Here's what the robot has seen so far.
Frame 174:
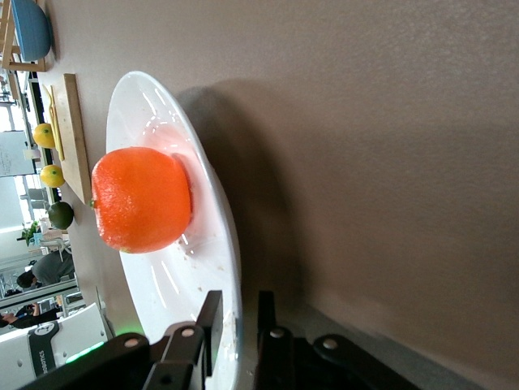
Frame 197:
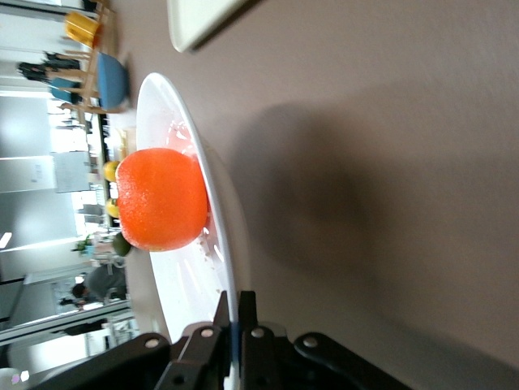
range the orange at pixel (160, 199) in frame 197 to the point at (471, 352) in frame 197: 18 cm
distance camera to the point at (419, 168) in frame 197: 14 cm
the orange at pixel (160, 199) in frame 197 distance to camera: 20 cm
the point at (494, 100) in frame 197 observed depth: 11 cm
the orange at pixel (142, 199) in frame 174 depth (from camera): 19 cm
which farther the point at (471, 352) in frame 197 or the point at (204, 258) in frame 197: The point at (204, 258) in frame 197
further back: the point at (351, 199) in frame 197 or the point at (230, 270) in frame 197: The point at (351, 199) in frame 197
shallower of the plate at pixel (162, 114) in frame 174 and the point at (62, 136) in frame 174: The plate at pixel (162, 114) in frame 174
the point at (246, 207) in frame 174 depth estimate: 18 cm
